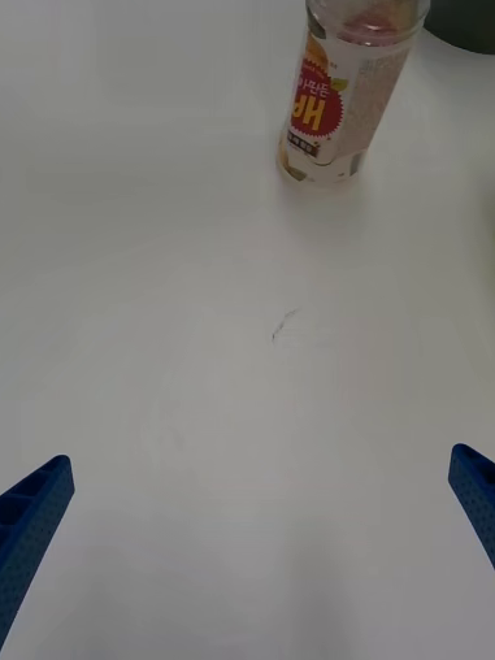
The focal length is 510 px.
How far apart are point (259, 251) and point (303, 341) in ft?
0.24

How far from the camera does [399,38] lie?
0.878ft

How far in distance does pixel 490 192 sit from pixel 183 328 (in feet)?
0.90

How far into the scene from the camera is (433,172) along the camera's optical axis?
0.41 m

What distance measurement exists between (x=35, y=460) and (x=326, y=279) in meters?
0.22

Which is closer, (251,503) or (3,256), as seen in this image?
(251,503)

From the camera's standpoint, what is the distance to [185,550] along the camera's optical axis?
0.29 metres

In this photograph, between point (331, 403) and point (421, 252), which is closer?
point (331, 403)

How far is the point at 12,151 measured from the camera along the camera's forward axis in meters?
0.37

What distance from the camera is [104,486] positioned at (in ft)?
0.98

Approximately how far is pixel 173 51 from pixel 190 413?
309 millimetres

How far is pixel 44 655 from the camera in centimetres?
26.6

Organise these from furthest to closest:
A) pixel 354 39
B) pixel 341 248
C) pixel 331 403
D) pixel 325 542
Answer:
pixel 341 248 → pixel 331 403 → pixel 325 542 → pixel 354 39

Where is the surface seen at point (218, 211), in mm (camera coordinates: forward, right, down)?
(377, -21, -88)

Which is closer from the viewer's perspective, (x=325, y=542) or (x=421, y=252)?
(x=325, y=542)

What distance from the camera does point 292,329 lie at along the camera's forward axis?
35.1cm

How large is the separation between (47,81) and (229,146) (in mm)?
154

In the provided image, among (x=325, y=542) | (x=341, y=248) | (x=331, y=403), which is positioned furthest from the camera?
(x=341, y=248)

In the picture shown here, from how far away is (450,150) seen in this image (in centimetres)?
42.3

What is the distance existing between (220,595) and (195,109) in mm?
349

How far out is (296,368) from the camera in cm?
34.2

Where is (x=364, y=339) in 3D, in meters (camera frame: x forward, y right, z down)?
(0.355, 0.081, 0.007)

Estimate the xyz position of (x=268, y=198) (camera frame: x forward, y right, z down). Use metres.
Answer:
(0.387, 0.016, -0.100)
